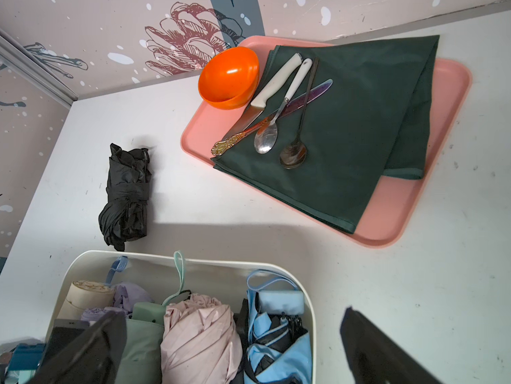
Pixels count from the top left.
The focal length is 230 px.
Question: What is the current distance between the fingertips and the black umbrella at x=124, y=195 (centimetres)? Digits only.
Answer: 36.2

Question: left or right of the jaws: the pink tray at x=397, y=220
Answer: right

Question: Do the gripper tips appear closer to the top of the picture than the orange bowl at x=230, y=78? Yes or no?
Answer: No

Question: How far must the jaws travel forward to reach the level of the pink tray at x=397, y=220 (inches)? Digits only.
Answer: 6.8

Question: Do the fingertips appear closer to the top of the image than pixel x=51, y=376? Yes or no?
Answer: Yes

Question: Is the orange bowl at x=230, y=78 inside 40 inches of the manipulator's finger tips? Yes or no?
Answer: Yes

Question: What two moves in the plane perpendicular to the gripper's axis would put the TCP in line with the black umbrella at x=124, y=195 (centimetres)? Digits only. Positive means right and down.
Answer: -19.1, 9.5

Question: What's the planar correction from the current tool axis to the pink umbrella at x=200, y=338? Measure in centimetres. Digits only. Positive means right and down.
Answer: -3.1, 12.7

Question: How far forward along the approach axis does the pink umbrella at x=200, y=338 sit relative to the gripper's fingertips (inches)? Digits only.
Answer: 2.9

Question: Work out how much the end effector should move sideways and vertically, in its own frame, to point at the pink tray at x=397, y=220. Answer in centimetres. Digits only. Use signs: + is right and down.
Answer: 20.2, 6.4

